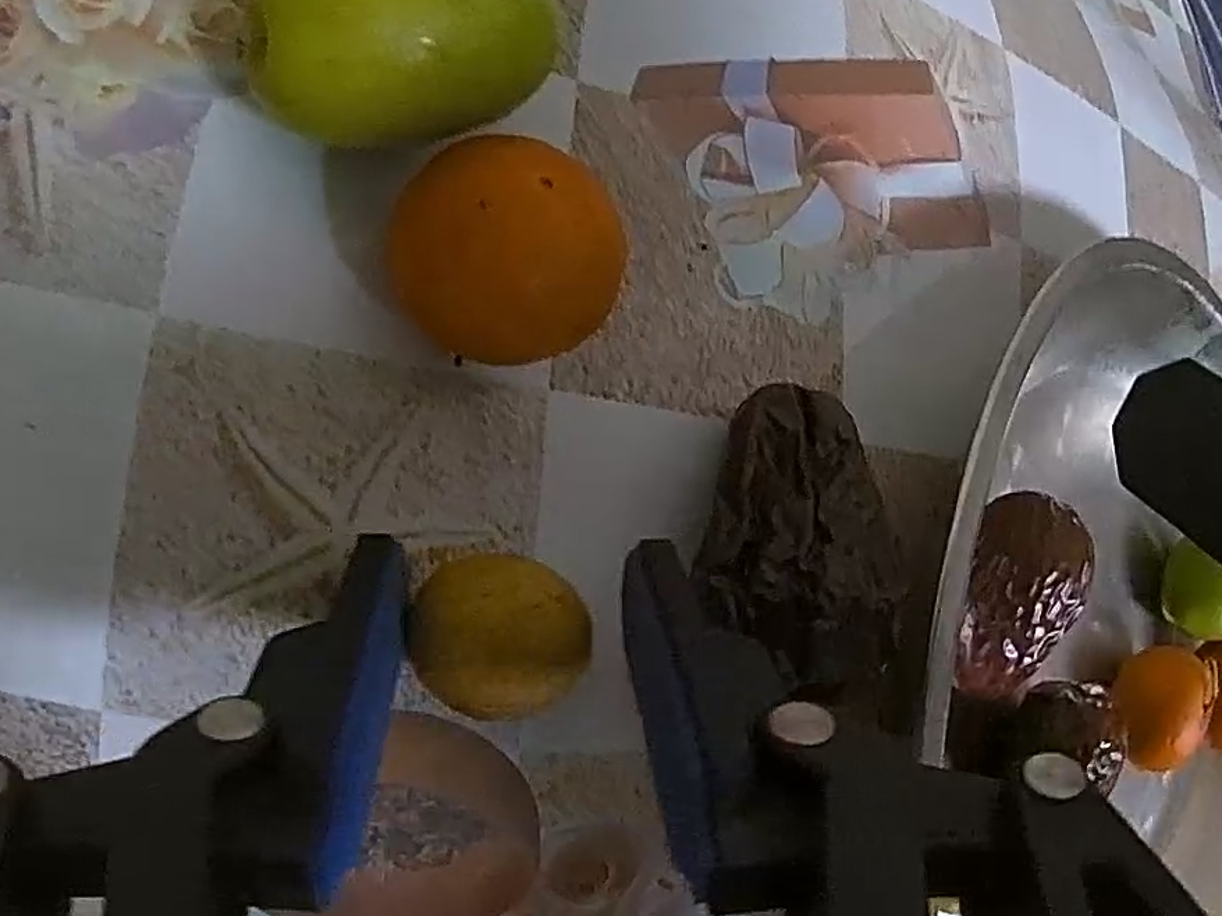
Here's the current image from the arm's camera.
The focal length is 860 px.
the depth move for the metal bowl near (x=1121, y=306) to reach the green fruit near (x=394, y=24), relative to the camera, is closer
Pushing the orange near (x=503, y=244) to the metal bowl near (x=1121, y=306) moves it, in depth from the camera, farther
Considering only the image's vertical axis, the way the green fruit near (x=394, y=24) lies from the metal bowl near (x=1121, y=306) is up.
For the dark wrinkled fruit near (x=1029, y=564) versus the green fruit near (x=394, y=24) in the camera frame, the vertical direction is down.
